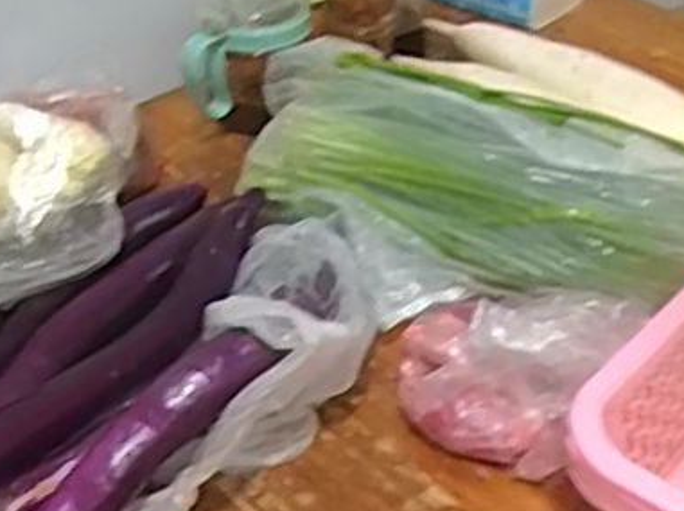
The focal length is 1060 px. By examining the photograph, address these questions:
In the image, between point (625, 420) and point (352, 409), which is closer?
point (625, 420)

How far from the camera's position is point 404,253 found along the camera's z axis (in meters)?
0.611

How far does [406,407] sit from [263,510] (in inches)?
3.45

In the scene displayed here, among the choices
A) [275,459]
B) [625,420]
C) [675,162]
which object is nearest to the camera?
[625,420]

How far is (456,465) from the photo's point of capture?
1.783 ft

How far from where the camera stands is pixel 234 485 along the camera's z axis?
0.546 metres

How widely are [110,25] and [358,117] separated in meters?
0.327

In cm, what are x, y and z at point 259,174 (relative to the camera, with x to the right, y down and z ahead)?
(-5.0, -5.0, 66.4)

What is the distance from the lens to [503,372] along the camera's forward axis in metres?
0.532

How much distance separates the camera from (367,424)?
57.0cm

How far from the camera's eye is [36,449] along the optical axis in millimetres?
535

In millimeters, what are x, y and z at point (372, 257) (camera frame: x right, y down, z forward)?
(18, 1, 615)

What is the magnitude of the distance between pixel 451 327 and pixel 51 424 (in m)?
0.207

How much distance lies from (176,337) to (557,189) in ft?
0.744

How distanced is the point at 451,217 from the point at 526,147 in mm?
65

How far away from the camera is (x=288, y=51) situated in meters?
0.753

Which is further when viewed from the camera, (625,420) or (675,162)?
(675,162)

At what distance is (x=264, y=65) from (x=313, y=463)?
32.1 cm

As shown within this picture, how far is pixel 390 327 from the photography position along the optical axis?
607mm

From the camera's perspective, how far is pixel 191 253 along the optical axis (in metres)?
0.628

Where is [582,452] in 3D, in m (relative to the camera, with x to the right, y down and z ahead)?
(0.098, 0.081, 0.430)

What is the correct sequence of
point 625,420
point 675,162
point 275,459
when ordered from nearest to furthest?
point 625,420 → point 275,459 → point 675,162
